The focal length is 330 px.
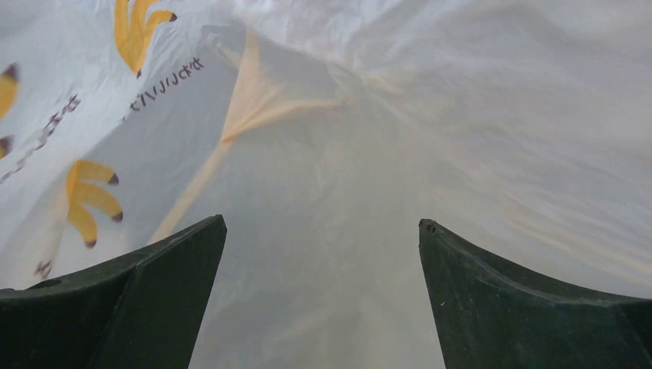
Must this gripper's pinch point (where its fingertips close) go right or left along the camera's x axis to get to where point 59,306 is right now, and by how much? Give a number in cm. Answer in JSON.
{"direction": "left", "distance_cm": 4.4}

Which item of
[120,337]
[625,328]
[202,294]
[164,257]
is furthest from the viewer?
[202,294]

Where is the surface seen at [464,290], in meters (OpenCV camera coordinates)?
(0.038, 0.031, 0.096)

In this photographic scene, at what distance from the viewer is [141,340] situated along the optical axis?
8.6 centimetres

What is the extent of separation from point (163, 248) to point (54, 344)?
4.2 cm

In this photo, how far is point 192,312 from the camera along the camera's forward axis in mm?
117

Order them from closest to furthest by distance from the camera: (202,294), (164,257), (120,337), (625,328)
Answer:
(625,328)
(120,337)
(164,257)
(202,294)

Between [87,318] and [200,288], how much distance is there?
0.189 ft

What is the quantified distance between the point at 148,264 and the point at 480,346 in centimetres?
9.1

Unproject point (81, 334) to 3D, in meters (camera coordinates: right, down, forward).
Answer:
(-0.050, 0.030, 0.065)

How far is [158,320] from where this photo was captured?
9.4 cm

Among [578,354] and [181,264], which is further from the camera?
[181,264]

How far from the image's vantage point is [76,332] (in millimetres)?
64

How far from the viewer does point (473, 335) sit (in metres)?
0.09

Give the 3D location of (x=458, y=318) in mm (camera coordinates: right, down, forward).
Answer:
(38, 41, 101)

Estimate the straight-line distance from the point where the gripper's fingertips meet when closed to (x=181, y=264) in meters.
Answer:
0.06

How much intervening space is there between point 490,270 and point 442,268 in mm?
30

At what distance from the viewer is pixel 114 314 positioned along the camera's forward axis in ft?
0.25

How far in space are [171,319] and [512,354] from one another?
93mm

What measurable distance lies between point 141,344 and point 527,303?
0.09 m

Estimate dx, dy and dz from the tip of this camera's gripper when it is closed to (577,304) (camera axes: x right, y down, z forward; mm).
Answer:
(45, 1, -96)

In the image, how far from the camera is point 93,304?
0.226 ft

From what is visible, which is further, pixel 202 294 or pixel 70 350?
pixel 202 294

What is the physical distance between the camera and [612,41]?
0.31m

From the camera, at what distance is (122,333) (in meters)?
0.08

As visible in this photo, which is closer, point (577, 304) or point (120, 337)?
point (577, 304)
